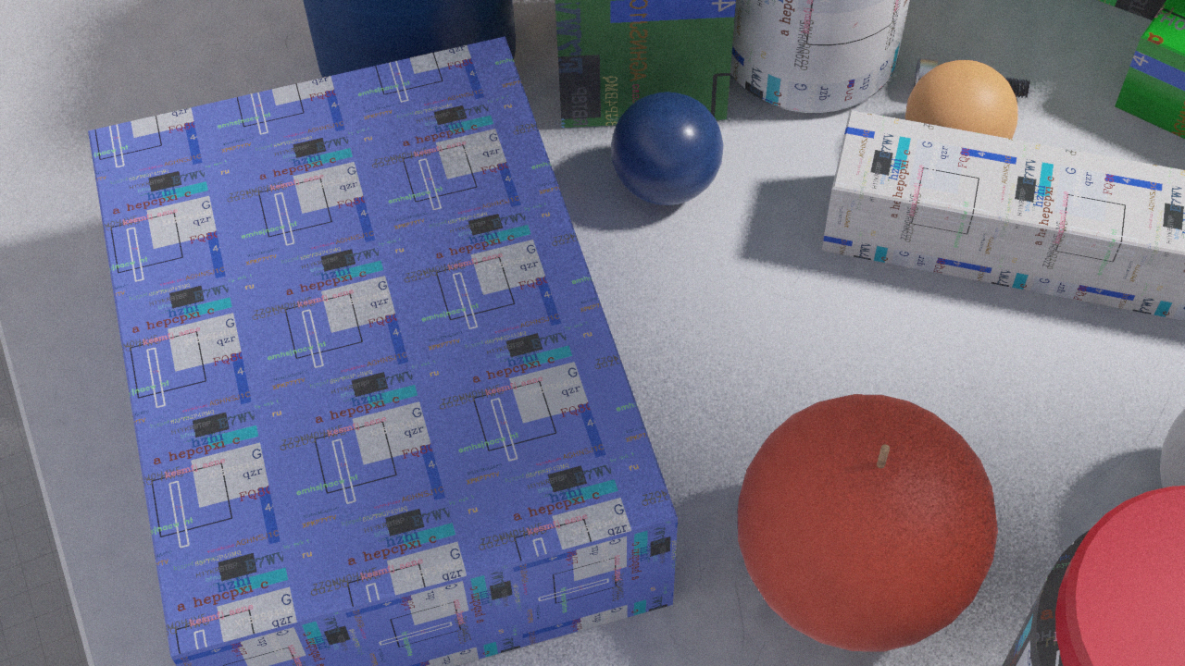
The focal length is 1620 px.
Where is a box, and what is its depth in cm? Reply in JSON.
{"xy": [374, 376], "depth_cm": 51.8}
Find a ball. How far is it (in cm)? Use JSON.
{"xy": [965, 99], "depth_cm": 61.0}
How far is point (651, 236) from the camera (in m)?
0.629
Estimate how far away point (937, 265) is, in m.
0.612
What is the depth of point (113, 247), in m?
0.548
